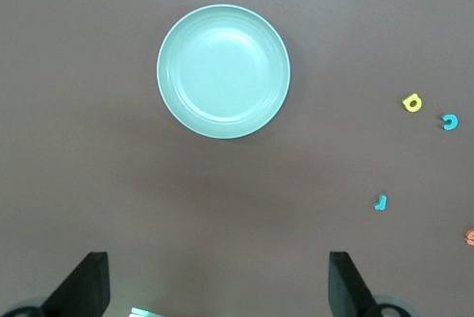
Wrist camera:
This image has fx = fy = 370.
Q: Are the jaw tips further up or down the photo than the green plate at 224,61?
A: The jaw tips are further down in the photo.
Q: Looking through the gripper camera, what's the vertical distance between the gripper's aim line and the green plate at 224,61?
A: About 114mm up.
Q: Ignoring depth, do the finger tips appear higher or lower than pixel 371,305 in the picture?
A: The finger tips are higher in the picture.
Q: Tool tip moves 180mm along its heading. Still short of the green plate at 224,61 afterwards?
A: yes
